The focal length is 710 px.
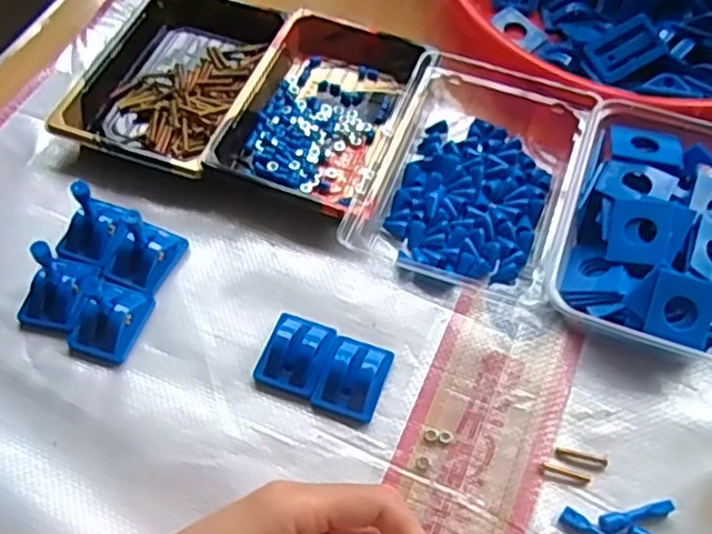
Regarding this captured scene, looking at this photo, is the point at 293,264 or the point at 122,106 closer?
the point at 293,264

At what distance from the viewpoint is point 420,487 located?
352 millimetres

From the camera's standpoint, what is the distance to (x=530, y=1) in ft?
1.86

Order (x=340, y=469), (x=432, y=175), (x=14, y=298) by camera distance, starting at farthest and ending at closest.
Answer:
(x=432, y=175), (x=14, y=298), (x=340, y=469)

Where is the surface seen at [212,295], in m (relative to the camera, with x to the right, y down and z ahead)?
(-0.084, 0.017, 0.417)

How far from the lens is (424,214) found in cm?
44.5

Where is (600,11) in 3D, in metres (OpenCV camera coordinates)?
(0.181, -0.189, 0.553)

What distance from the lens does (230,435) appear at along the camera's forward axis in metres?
0.36

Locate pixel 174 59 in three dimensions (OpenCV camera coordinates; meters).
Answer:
(-0.132, -0.149, 0.527)

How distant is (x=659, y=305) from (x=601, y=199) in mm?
76

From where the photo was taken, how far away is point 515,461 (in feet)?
1.18

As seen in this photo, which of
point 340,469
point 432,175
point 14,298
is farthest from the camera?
point 432,175

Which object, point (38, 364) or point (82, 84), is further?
point (82, 84)

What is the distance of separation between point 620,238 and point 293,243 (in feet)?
0.63

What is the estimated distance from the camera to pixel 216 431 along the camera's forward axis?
0.37 metres

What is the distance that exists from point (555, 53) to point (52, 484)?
434 mm

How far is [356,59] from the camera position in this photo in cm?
53.3

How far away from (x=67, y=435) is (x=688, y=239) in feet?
1.17

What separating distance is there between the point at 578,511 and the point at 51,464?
0.868 ft

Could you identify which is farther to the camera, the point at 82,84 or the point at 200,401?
the point at 82,84

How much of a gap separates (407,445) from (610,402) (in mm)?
115

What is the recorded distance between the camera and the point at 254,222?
444 mm

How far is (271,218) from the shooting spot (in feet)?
1.46
